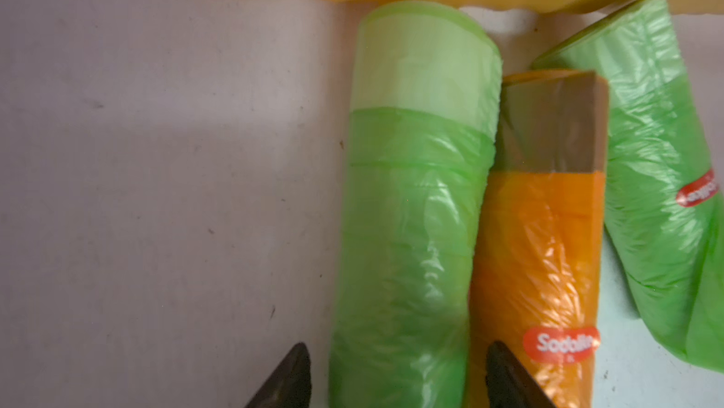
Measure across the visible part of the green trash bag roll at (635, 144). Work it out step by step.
Real size ~ 14.3 cm
Opposite edges: (596, 23), (709, 368)
Size in pixels = sqrt((709 - 596)**2 + (368 - 23)**2) = 363 px
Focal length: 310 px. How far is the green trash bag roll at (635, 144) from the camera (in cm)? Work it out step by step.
Distance from the camera = focal length * real size / size in pixels = 310 * 14.3 / 363 = 12.2 cm
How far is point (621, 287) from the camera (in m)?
0.16
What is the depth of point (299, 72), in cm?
10.6
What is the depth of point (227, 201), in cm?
9.9
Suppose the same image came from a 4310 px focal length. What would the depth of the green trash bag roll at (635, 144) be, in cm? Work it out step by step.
Distance from the camera = focal length * real size / size in pixels = 4310 * 14.3 / 363 = 169.8 cm
